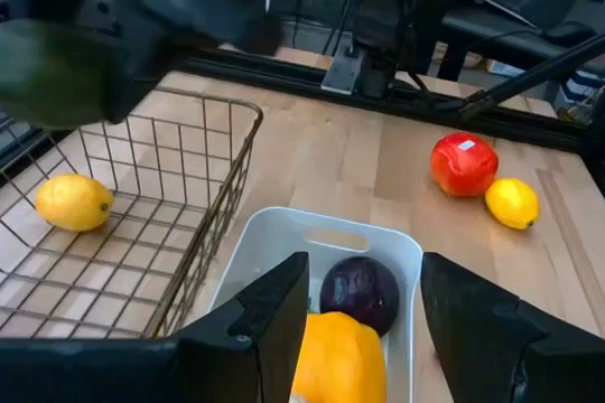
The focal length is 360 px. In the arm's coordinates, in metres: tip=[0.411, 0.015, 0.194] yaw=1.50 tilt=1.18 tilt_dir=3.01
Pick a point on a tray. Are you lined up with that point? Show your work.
Tray: pixel (308, 218)
Where the gripper would land, going straight down: below the image
Gap right in the image ≈ -0.015 m
Gap up in the image ≈ 0.142 m
Image right, in the arm's axes = (cos(yaw), sin(yaw)) = (cos(1.50), sin(1.50)) = (0.071, 0.997)
Image up, in the arm's axes = (-sin(yaw), cos(yaw)) = (-0.997, 0.071)
Move = gap right · image right + gap up · image up = -0.015 · (0.071, 0.997) + 0.142 · (-0.997, 0.071) = (-0.143, -0.005) m
Target = tip + move = (0.411, 0.015) + (-0.143, -0.005) = (0.268, 0.010) m
Length of the move = √((-0.143)² + (-0.005)²) = 0.143 m
Lined up (within 0.02 m)? 0.143 ≥ 0.02, so no
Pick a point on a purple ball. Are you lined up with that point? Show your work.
Purple ball: pixel (359, 293)
Where the gripper would land, going straight down: below the image
Gap right in the image ≈ 0.027 m
Gap up in the image ≈ 0.087 m
Image right, in the arm's axes = (cos(yaw), sin(yaw)) = (cos(1.50), sin(1.50)) = (0.071, 0.997)
Image up, in the arm's axes = (-sin(yaw), cos(yaw)) = (-0.997, 0.071)
Move = gap right · image right + gap up · image up = 0.027 · (0.071, 0.997) + 0.087 · (-0.997, 0.071) = (-0.085, 0.033) m
Target = tip + move = (0.411, 0.015) + (-0.085, 0.033) = (0.326, 0.048) m
Length of the move = √((-0.085)² + 0.033²) = 0.091 m
Lined up (within 0.02 m)? 0.091 ≥ 0.02, so no
